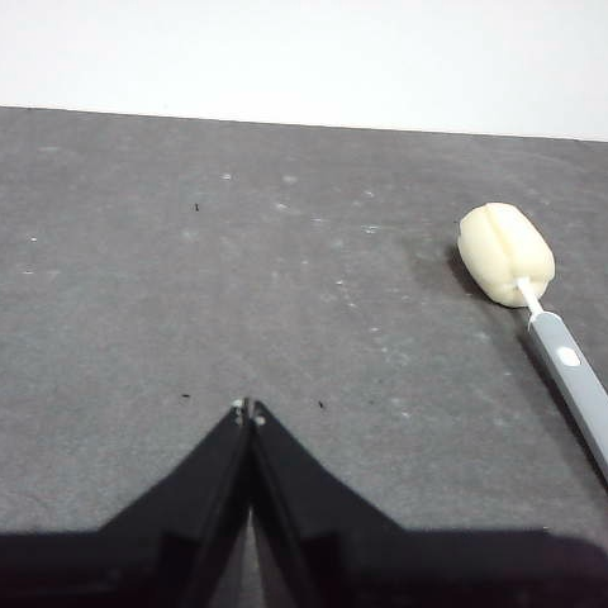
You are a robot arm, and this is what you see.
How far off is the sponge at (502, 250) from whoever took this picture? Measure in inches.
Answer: 15 inches
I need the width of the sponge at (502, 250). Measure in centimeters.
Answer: 5 centimeters
